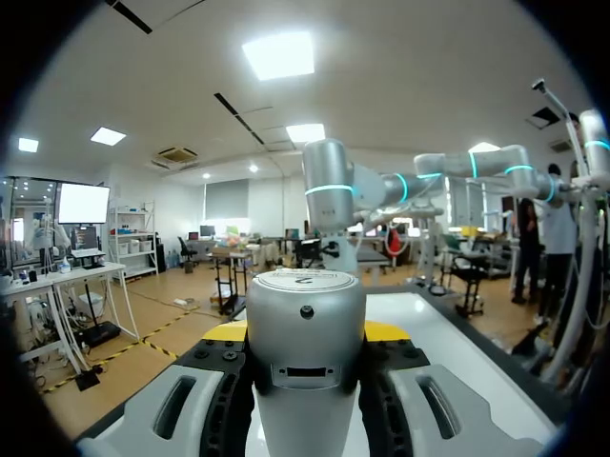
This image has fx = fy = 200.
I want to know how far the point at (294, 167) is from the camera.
185.5 inches.

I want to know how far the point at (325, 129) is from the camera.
119.6 inches.

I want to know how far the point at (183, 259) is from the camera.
185.7 inches.

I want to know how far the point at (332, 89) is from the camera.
75.6 inches.

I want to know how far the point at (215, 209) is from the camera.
201.0 inches.

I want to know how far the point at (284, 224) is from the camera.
193.6 inches.

